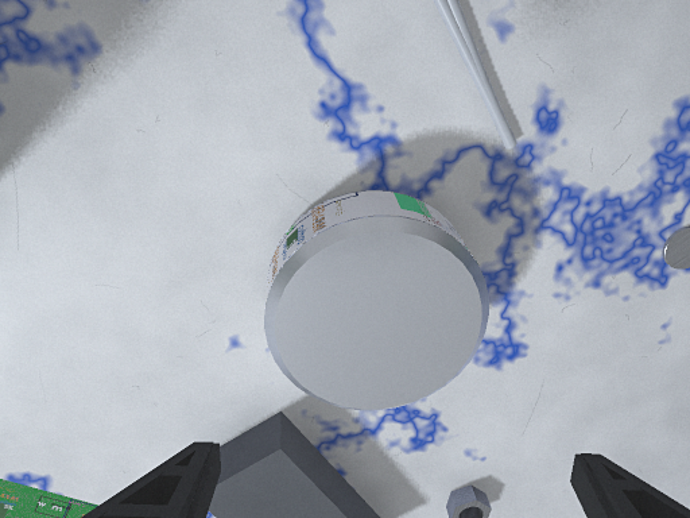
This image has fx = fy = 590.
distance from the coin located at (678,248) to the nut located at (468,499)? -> 6.2 inches
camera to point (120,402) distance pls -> 10.4 inches
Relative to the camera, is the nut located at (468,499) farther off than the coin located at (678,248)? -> yes
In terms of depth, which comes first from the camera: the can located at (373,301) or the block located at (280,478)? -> the can
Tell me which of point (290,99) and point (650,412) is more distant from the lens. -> point (650,412)
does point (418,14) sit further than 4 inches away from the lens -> yes
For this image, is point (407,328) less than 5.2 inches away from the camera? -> no
